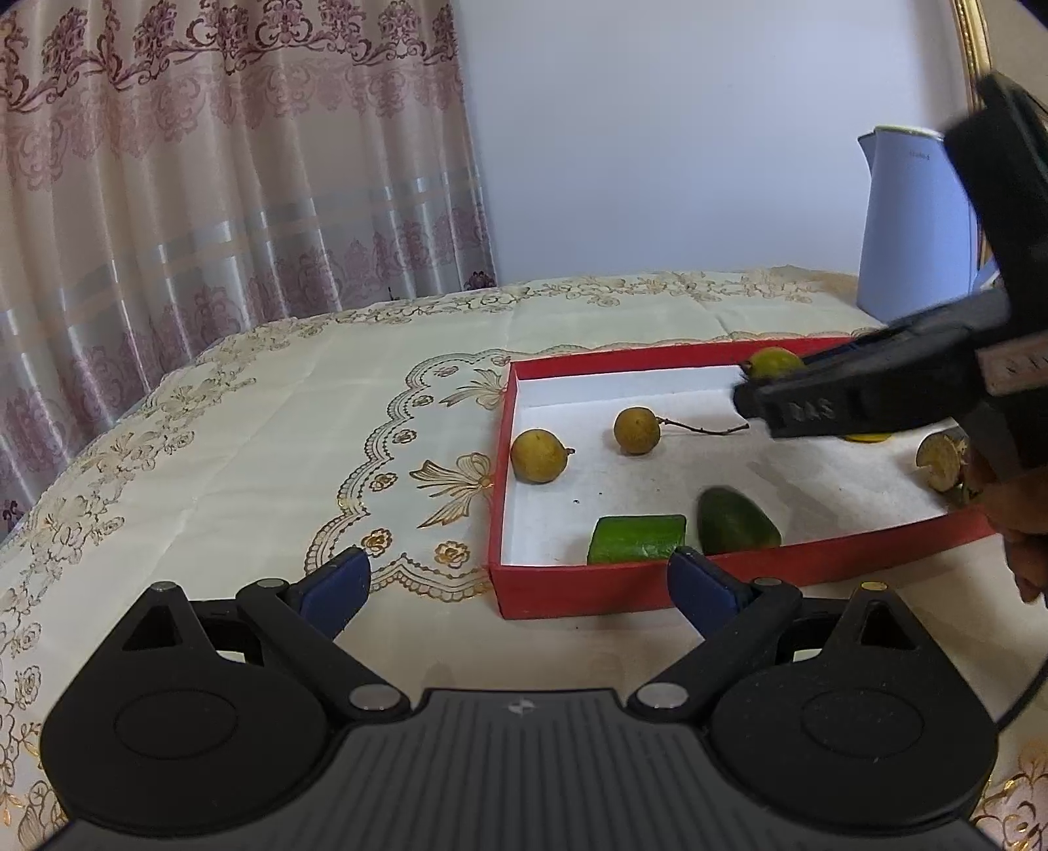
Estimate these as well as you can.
Query: Grasp planning: width of the small round fruit at (638,433), in centimeters?
Result: Roughly 2.7 centimeters
Query: Depth-wise, the yellow fruit at (762,361) or the small round fruit at (638,433): which comes first?
Result: The yellow fruit
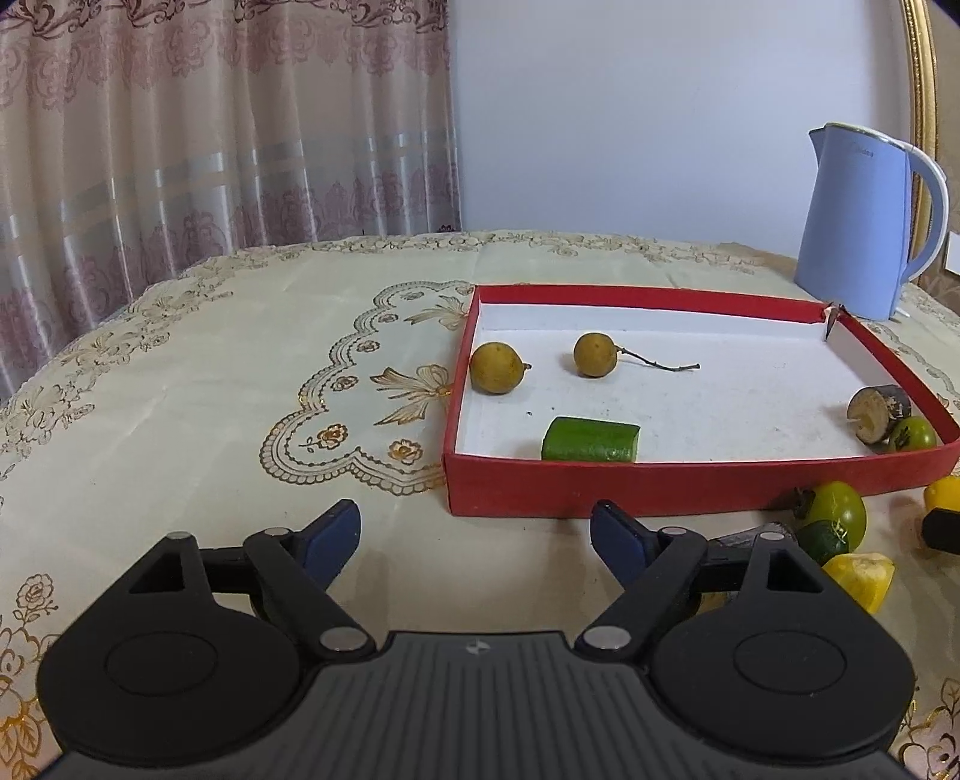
Query: Grasp planning: width of the brown-yellow round fruit at (498,369), in centimeters?
Result: Roughly 3.0 centimeters
Query: Depth-wise, the brown-yellow round fruit at (498,369) or the green round fruit at (834,502): which comes first?
Result: The green round fruit
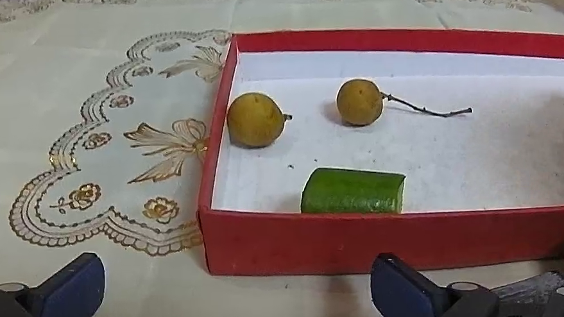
Query: Depth-wise, the brown-yellow round fruit at (255,115) or the red tray: which comes first?
Result: The red tray
